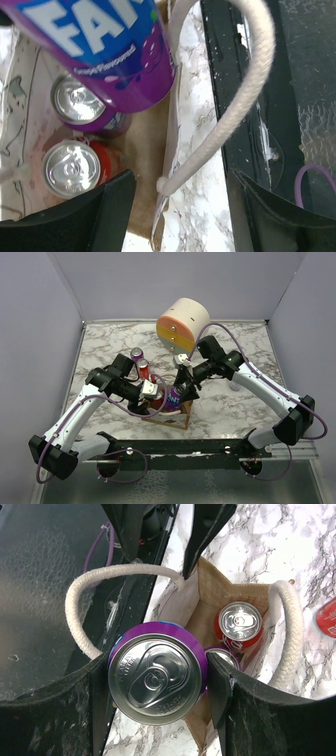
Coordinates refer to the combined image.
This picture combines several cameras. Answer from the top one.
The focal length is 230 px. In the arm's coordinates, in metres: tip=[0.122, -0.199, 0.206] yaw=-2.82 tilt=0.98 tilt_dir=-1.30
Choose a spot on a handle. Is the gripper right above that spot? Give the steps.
Handle: pixel (237, 101)
Spot straight below the gripper: (181, 174)
Offset right in the picture ~ 0.027 m
Offset up in the picture ~ 0.035 m
Picture right, in the arm's axes = (cos(yaw), sin(yaw)) = (cos(-2.82), sin(-2.82)) = (-0.949, -0.316)
Picture up, in the arm's axes = (-sin(yaw), cos(yaw)) = (0.316, -0.949)
Move = offset right * picture right + offset up * picture up = 0.027 * (-0.949, -0.316) + 0.035 * (0.316, -0.949) = (-0.015, -0.042) m
Target = tip + move = (0.122, -0.199) + (-0.015, -0.042) = (0.107, -0.241) m
Length of the move = sqrt((-0.015)**2 + (-0.042)**2) = 0.045 m
Lined up (within 0.02 m)? 0.045 >= 0.02, so no
